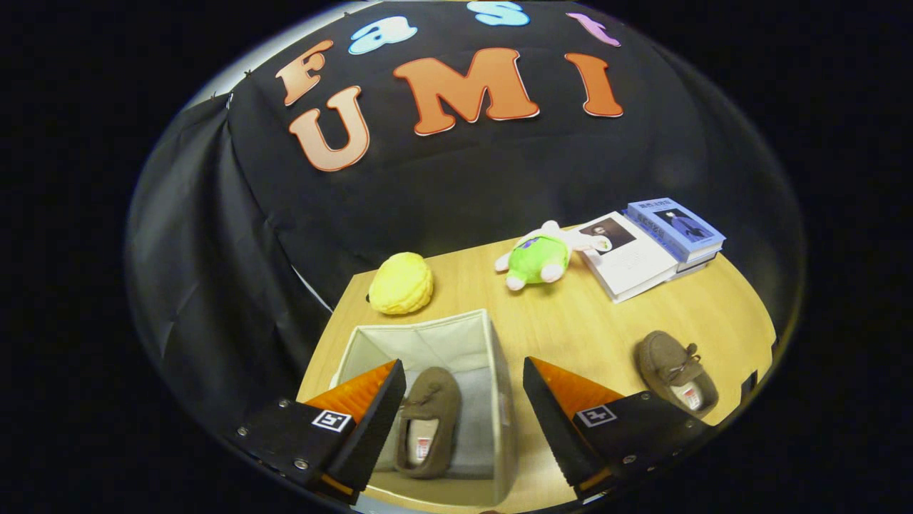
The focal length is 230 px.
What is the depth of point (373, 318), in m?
0.55
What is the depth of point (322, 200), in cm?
68.9
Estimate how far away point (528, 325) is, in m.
0.42
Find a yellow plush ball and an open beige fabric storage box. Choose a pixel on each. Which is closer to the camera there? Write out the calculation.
Yellow plush ball: pixel (401, 284), depth ≈ 48.8 cm
Open beige fabric storage box: pixel (429, 333), depth ≈ 29.0 cm
Depths: 29.0 < 48.8
Answer: open beige fabric storage box
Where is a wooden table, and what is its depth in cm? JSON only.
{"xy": [570, 322], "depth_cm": 39.0}
